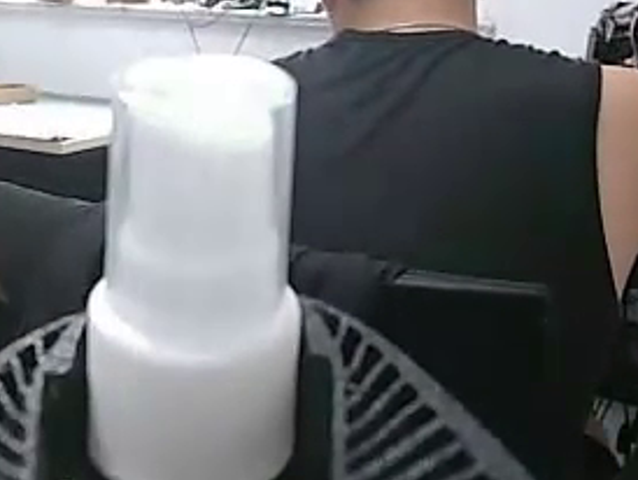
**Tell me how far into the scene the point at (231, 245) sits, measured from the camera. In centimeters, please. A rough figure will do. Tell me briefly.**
Around 11 centimetres.

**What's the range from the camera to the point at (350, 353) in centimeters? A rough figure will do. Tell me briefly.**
12 centimetres from the camera.

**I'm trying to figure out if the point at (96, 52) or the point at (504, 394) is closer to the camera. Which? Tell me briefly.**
I'd say the point at (504, 394).

